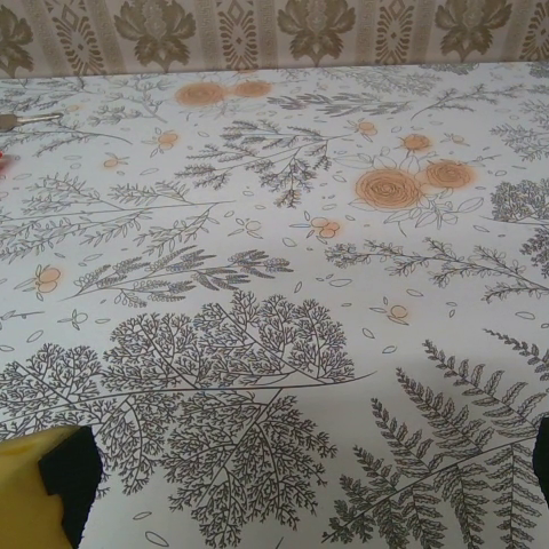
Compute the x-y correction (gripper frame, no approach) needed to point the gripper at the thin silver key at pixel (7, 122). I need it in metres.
left: 0.223m, up: 0.035m
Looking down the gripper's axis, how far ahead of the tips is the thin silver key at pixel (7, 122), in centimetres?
approx. 27.2cm
